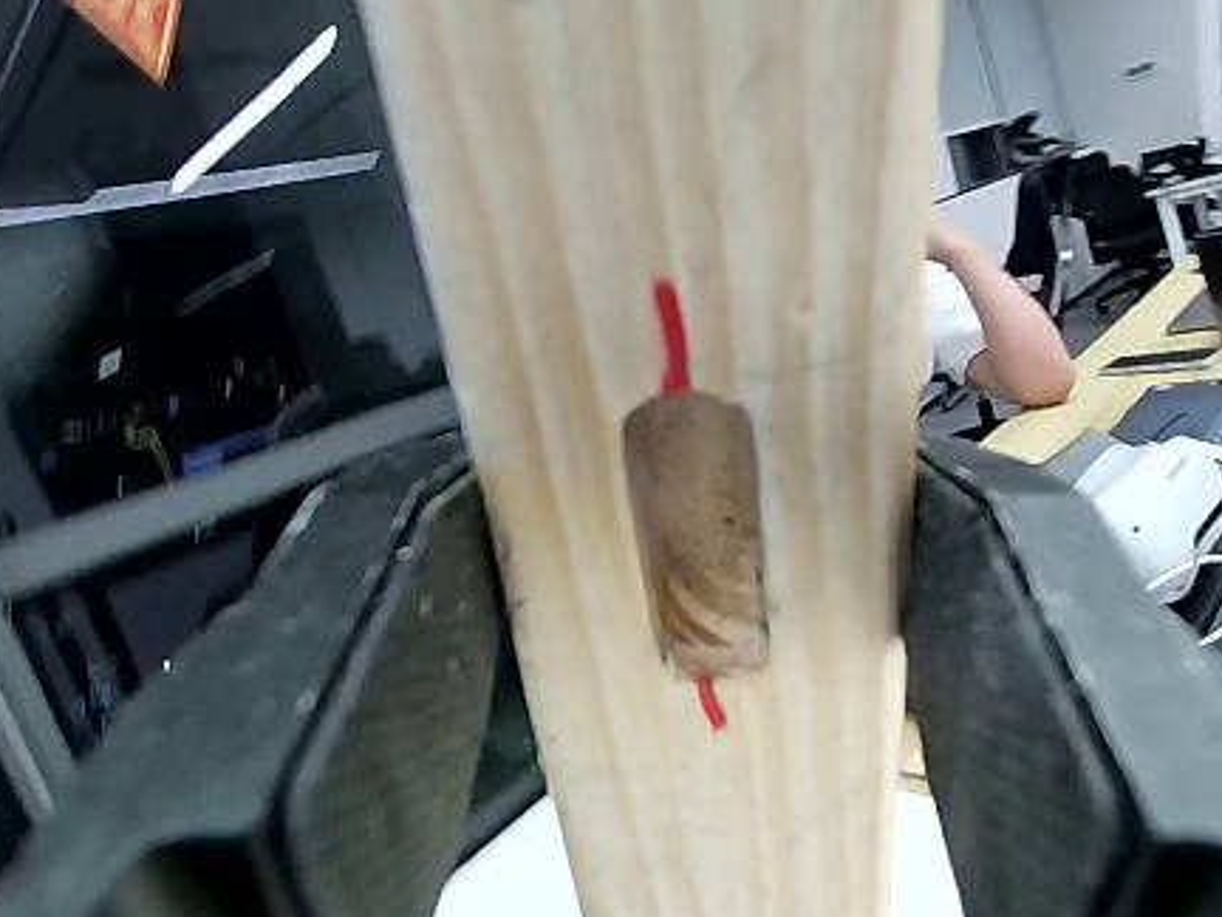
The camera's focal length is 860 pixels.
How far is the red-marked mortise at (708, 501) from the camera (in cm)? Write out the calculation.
True size: about 1.2 cm
Endpoints: (631, 511), (757, 495)
Size in the image = sqrt((757 - 631)^2 + (511 - 495)^2) = 127 px
Distance = focal length * true size / size in the image = 860 * 1.2 / 127 = 8.1 cm
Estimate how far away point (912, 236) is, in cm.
7.1
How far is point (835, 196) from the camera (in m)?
0.069
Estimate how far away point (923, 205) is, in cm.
7.0
